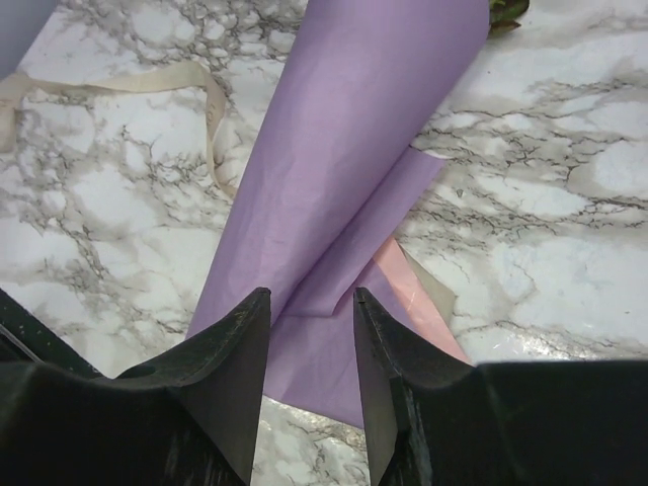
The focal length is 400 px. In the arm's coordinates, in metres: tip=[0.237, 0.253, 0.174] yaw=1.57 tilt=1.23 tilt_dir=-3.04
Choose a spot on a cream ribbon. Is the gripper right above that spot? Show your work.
Cream ribbon: at (187, 73)
Where the gripper would land: (384, 341)
Gap right in the picture ≈ -0.195 m
Gap up in the picture ≈ 0.295 m
Picture right, in the arm's axes = (cos(yaw), sin(yaw)) = (cos(1.57), sin(1.57)) = (0.001, 1.000)
Picture up, in the arm's axes = (-sin(yaw), cos(yaw)) = (-1.000, 0.001)
Move = gap right × picture right + gap up × picture up = -0.195 × (0.001, 1.000) + 0.295 × (-1.000, 0.001) = (-0.295, -0.195) m
Target = tip + move = (0.237, 0.253) + (-0.295, -0.195) = (-0.058, 0.058) m
Distance to move = √((-0.295)² + (-0.195)²) = 0.354 m
Lined up (within 0.02 m)? 0.354 ≥ 0.02, so no
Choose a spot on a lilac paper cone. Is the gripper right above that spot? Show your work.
Lilac paper cone: at (334, 176)
Where the gripper would land: (384, 341)
Gap right in the picture ≈ -0.013 m
Gap up in the picture ≈ 0.100 m
Picture right, in the arm's axes = (cos(yaw), sin(yaw)) = (cos(1.57), sin(1.57)) = (0.001, 1.000)
Picture up, in the arm's axes = (-sin(yaw), cos(yaw)) = (-1.000, 0.001)
Move = gap right × picture right + gap up × picture up = -0.013 × (0.001, 1.000) + 0.100 × (-1.000, 0.001) = (-0.100, -0.013) m
Target = tip + move = (0.237, 0.253) + (-0.100, -0.013) = (0.137, 0.240) m
Distance to move = √((-0.100)² + (-0.013)²) = 0.101 m
Lined up (within 0.02 m)? 0.101 ≥ 0.02, so no
